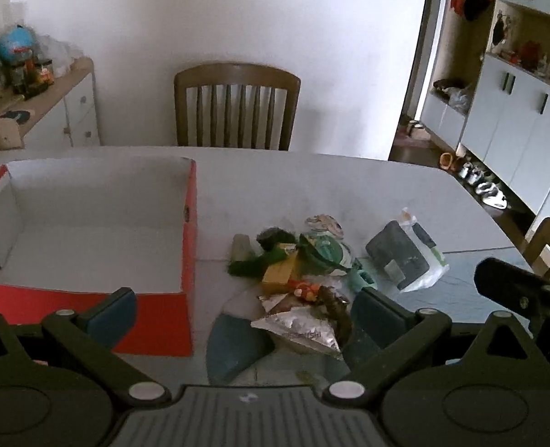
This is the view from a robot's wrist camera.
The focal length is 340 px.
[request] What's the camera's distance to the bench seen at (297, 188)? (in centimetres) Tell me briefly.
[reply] The z-distance from the camera to the bench seen at (297, 188) is 58.5 cm.
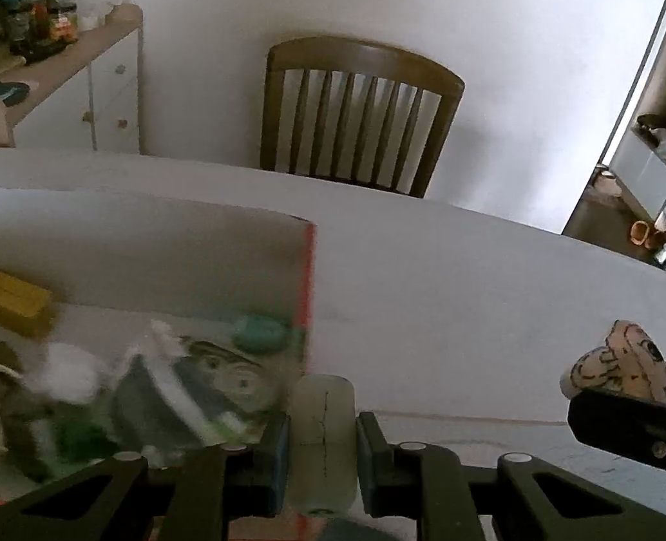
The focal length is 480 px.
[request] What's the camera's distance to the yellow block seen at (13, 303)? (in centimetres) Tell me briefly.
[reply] The z-distance from the camera to the yellow block seen at (13, 303) is 30.7 cm.
